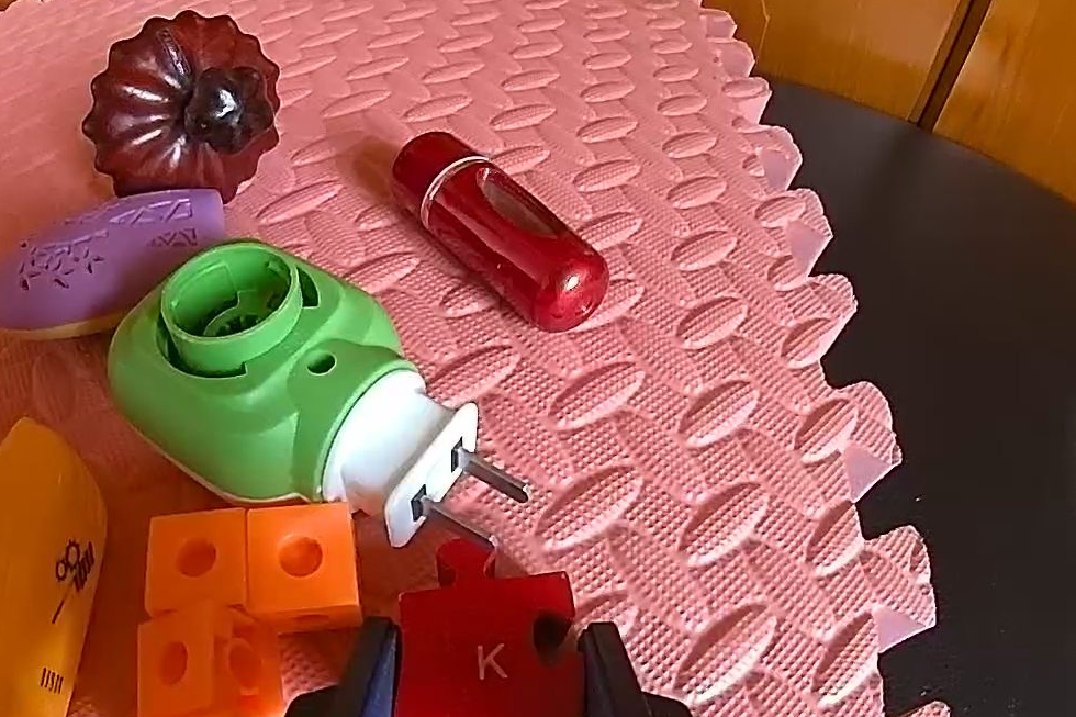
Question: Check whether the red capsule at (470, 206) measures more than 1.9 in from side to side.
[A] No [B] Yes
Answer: [A]

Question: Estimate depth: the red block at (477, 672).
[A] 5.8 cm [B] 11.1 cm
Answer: [B]

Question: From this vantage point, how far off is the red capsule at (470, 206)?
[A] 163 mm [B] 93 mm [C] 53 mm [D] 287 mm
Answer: [A]

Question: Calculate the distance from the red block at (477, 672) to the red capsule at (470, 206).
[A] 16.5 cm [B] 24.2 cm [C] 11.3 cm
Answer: [C]

